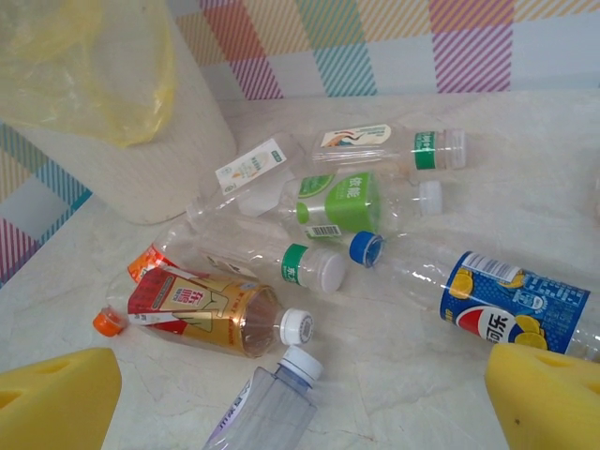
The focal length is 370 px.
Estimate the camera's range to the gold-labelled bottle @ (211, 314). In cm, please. Its depth is about 31.3 centimetres.
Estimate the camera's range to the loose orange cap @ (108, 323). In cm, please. Its depth is about 40.7 centimetres.
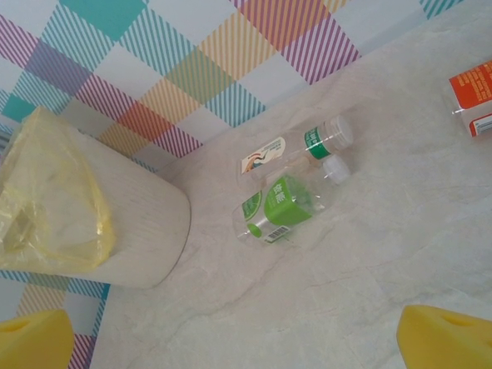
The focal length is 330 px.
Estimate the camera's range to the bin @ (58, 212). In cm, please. Its depth is about 44.3 centimetres.
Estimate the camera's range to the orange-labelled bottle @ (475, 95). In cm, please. Its depth is about 27.1 centimetres.
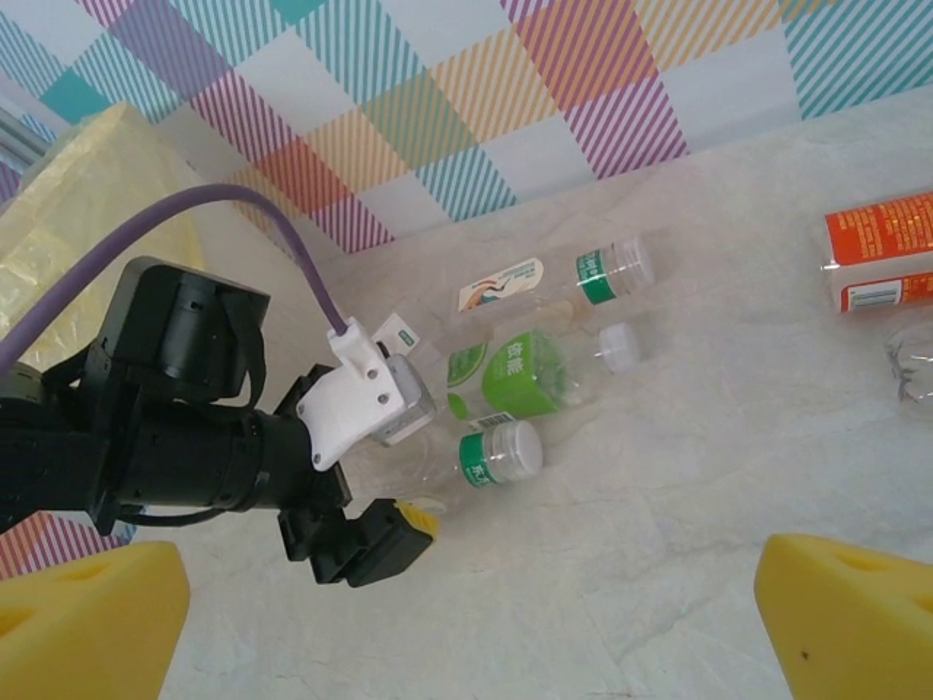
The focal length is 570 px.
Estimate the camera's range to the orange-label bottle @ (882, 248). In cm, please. Its depth is about 29.9 centimetres.
